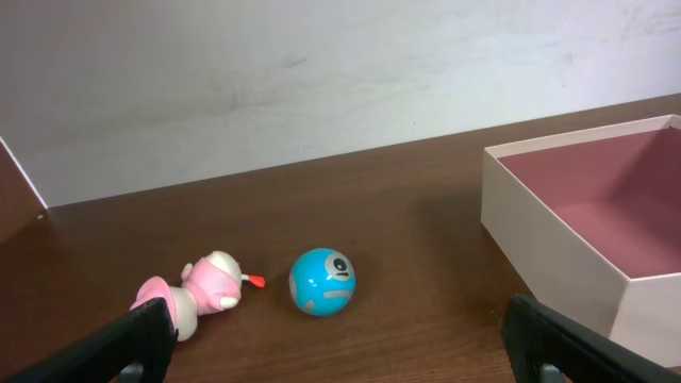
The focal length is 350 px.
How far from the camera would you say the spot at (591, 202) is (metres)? 0.383 metres or so.
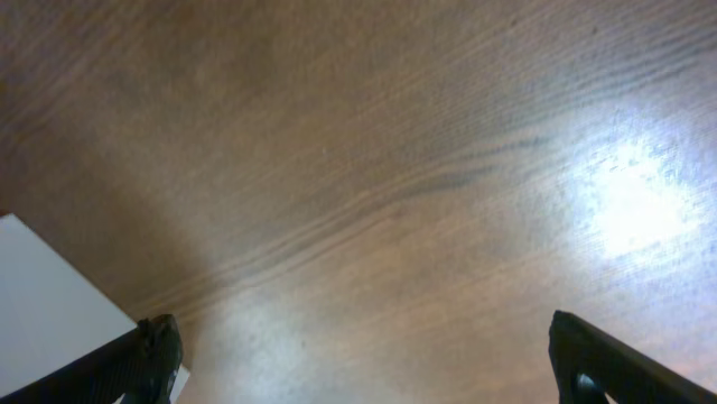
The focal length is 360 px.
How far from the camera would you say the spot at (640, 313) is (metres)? 0.259 metres or so.
